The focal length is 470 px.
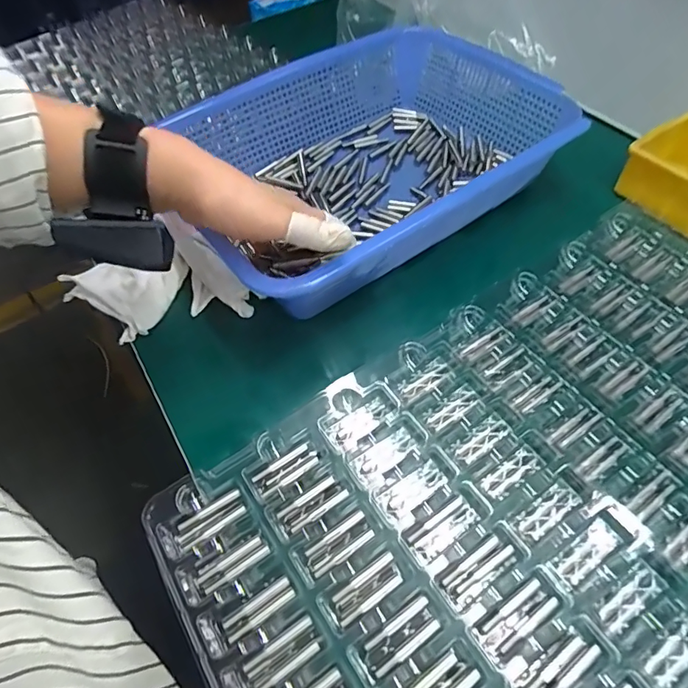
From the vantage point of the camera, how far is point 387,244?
1.152 feet

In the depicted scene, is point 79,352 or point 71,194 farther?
point 79,352

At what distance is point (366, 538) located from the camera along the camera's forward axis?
291 millimetres

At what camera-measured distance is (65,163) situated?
282 millimetres

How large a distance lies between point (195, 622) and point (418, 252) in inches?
13.00

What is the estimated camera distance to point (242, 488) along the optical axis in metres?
0.311

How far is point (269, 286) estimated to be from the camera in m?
0.324

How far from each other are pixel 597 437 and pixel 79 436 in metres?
0.738

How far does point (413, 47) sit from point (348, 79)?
8.8cm

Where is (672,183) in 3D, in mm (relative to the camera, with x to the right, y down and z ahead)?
(301, -147, 429)

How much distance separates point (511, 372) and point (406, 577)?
17.0 centimetres

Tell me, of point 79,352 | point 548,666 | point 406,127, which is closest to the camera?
point 548,666

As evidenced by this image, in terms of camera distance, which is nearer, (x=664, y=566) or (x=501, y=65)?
(x=664, y=566)

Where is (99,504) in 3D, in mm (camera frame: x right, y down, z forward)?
(-408, 267, 782)

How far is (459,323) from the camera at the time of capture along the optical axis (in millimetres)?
377

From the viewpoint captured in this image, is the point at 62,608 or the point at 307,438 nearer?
the point at 62,608

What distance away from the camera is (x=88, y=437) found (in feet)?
2.480

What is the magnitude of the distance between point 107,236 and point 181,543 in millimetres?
203

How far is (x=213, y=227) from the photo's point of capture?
0.317m

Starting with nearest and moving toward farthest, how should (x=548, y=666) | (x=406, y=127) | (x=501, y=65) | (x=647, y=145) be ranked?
(x=548, y=666)
(x=647, y=145)
(x=501, y=65)
(x=406, y=127)

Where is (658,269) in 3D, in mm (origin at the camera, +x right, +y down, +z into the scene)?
(275, -65, 409)

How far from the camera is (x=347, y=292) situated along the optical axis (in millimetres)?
403

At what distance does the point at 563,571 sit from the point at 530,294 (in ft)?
0.711
